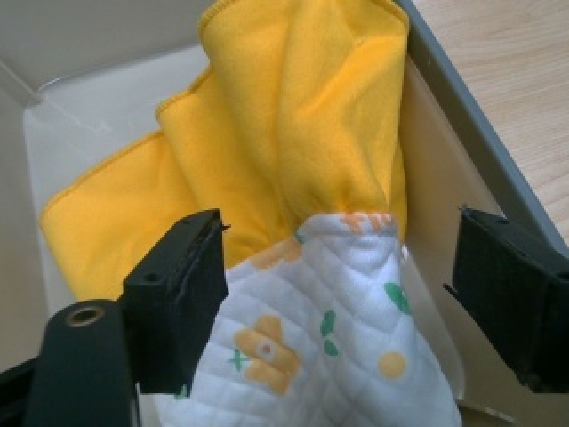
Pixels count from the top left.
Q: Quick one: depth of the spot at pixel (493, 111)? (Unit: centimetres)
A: 22.3cm
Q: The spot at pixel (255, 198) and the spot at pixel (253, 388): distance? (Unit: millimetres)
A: 73mm
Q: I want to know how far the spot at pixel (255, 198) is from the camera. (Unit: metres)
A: 0.148m
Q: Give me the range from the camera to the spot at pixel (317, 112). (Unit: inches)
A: 4.3in
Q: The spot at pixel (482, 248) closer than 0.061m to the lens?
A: No
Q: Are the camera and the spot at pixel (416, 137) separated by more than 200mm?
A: No
